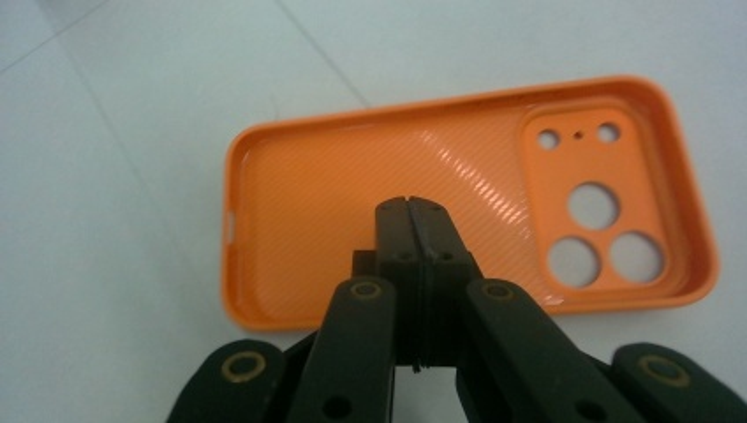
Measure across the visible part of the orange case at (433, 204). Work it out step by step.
Real size: about 16.4 cm
Edges: (224, 218), (694, 188)
Apparent size = sqrt((694 - 224)^2 + (218 - 188)^2) = 471 px
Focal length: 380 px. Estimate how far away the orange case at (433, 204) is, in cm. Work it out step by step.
Distance = focal length * real size / apparent size = 380 * 16.4 / 471 = 13.2 cm
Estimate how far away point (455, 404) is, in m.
0.122
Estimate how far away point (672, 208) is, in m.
0.127
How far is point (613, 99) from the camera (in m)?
0.138
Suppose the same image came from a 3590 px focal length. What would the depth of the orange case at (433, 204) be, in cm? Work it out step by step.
Distance = focal length * real size / apparent size = 3590 * 16.4 / 471 = 125.0 cm
